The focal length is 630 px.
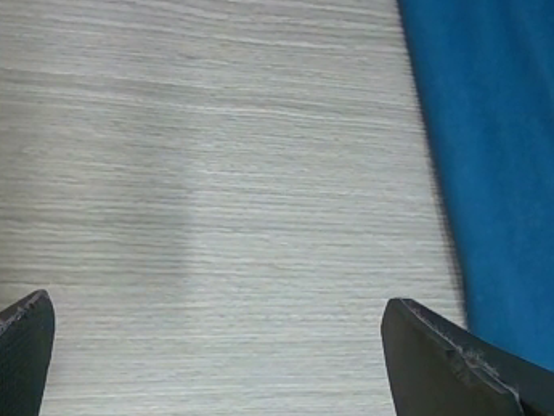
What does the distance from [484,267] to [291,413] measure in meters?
0.137

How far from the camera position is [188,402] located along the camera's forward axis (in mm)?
320

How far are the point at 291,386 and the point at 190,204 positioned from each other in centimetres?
11.2

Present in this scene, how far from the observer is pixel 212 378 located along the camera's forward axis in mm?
324

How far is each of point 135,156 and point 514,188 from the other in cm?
21.7

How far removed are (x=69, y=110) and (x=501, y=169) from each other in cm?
24.0

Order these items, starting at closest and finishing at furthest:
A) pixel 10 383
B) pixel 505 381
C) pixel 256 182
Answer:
1. pixel 505 381
2. pixel 10 383
3. pixel 256 182

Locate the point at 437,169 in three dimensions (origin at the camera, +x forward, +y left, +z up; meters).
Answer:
(0.361, -0.090, 0.021)

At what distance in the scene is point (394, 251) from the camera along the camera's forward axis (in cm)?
35.5

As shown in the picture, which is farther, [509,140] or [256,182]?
[509,140]

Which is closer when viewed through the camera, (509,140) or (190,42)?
(190,42)

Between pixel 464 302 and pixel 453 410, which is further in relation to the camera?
pixel 464 302

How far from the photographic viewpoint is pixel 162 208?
0.315 m

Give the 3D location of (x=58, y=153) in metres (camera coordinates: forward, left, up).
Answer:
(0.298, 0.105, 0.026)

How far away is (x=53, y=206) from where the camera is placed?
298mm

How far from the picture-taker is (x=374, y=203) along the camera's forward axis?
35.1 centimetres

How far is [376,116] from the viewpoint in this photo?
350 mm

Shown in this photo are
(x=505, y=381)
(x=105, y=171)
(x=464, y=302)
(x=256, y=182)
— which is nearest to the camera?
(x=505, y=381)

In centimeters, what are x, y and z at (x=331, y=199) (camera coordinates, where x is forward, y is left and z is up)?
(34.3, -2.9, 0.4)

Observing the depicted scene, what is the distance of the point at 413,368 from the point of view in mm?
130

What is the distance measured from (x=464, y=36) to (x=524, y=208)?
4.11 inches

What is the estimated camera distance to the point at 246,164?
328mm

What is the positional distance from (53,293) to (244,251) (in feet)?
0.321
